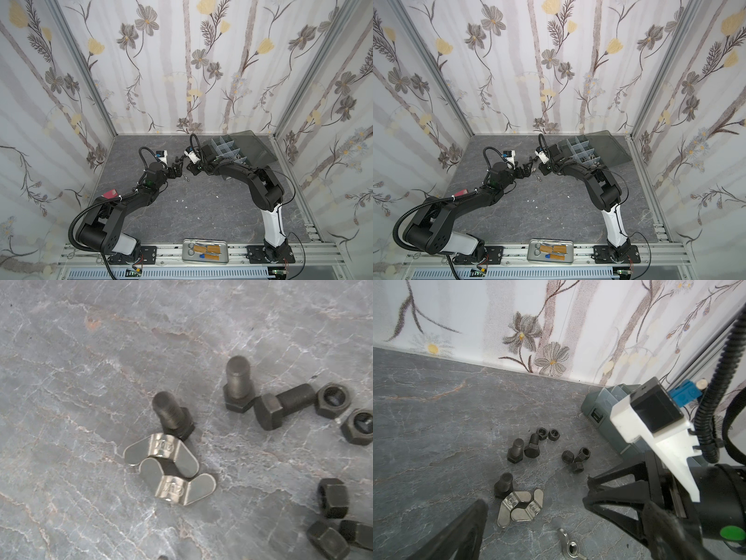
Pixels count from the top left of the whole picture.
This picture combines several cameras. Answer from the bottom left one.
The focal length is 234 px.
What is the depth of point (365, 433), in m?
0.153
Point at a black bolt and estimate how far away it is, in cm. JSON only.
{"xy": [173, 416], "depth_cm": 15.9}
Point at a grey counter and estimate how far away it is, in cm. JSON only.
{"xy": [8, 434], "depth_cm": 21.8}
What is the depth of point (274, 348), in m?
0.196
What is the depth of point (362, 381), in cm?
17.5
